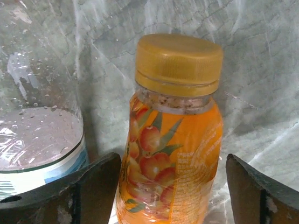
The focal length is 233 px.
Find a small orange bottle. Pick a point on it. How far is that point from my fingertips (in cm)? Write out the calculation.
Where the fingertips would meet: at (172, 158), depth ≈ 14.9 cm
Small orange bottle: at (172, 145), depth ≈ 10.4 cm
Forward = object depth - fingertip depth = 10.4 - 14.9 = -4.5 cm
Right of the fingertips ≈ 0.2 cm
Down from the fingertips ≈ -1.1 cm
Distance = √(forward² + right² + down²) = √((-4.5)² + 0.2² + (-1.1)²) = 4.6 cm
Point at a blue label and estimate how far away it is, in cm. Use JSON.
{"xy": [68, 166], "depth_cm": 14.1}
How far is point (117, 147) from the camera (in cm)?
18.5
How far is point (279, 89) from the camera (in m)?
0.14
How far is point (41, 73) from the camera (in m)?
0.13
